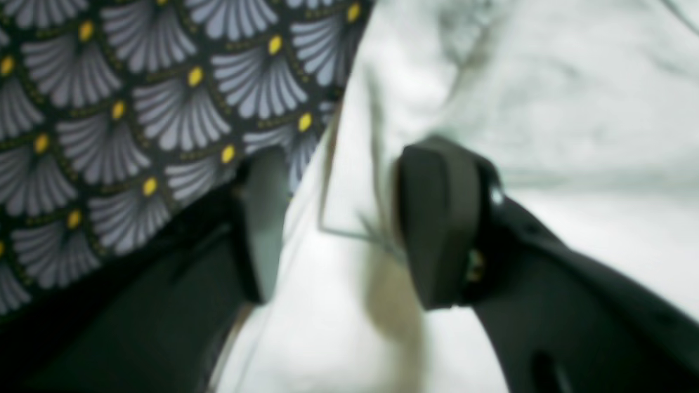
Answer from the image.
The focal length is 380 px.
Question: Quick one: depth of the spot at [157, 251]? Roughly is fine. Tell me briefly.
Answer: Approximately 7 centimetres.

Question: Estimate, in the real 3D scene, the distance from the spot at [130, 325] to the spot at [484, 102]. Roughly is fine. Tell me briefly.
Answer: Estimated: 11 centimetres.

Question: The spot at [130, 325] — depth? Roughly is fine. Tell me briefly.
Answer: About 6 centimetres from the camera.

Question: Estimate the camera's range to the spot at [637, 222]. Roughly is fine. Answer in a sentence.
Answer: I'd say 13 centimetres.

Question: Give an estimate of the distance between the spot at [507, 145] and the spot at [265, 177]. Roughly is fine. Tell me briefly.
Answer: roughly 7 centimetres

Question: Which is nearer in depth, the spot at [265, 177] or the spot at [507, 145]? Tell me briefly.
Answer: Should be the spot at [265, 177].

